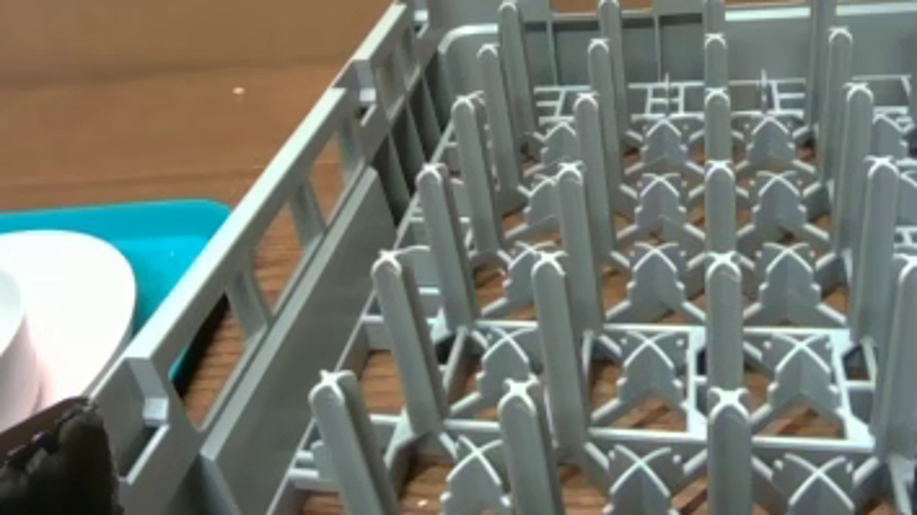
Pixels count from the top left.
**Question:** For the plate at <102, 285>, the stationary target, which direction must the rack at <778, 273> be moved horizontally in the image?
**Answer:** Left.

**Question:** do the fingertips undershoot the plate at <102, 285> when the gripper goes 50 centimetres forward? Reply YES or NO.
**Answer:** NO.

